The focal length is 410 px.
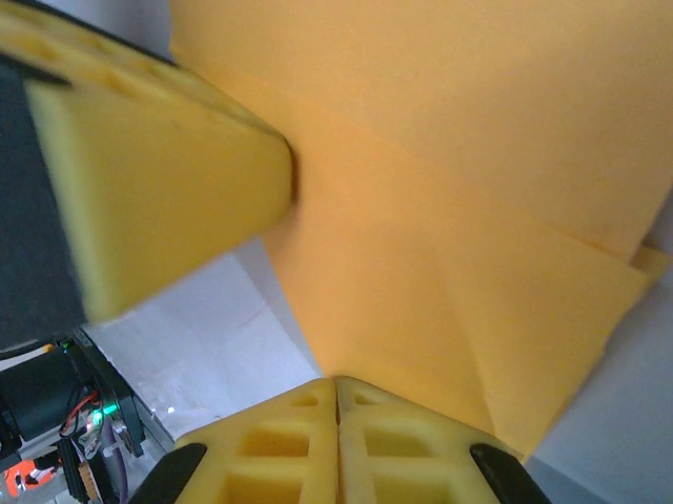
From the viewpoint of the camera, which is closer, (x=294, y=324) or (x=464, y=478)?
(x=464, y=478)

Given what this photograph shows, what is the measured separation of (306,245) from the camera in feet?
0.275

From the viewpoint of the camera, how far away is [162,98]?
0.215 ft

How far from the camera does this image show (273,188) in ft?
0.245

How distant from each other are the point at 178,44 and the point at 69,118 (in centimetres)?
5.3

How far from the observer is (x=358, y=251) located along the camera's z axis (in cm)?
7.4

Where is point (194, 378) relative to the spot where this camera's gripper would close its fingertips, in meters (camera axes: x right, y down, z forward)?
(-0.060, 0.020, 0.079)

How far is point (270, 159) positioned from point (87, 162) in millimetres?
29

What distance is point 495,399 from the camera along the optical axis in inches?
2.51

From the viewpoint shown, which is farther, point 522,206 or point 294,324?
point 294,324

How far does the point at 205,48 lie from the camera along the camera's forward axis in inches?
3.35

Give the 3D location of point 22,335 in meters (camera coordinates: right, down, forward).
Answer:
(-0.047, 0.013, 0.062)

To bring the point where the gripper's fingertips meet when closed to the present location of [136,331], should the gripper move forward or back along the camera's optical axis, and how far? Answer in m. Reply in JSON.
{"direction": "forward", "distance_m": 0.127}

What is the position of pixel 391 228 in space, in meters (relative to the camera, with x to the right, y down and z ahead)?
(0.009, -0.004, 0.067)

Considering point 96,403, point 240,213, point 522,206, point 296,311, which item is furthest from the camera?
point 96,403

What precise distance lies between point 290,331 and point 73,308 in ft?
0.166

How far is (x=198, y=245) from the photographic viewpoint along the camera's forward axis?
0.068 meters

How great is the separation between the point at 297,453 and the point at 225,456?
16 mm

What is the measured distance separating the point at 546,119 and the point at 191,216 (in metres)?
0.051

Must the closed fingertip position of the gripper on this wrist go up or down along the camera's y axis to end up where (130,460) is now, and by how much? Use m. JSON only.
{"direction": "down", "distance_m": 0.160}

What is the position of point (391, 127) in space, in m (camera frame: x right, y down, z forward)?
(0.008, -0.018, 0.060)

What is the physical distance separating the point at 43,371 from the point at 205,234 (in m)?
0.355

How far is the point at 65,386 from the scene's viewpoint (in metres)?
0.336

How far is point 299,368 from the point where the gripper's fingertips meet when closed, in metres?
0.015

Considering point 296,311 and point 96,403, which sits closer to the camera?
point 296,311

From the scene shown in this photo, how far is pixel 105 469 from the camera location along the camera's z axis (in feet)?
2.009

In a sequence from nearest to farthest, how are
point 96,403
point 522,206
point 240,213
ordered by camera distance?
point 522,206 < point 240,213 < point 96,403
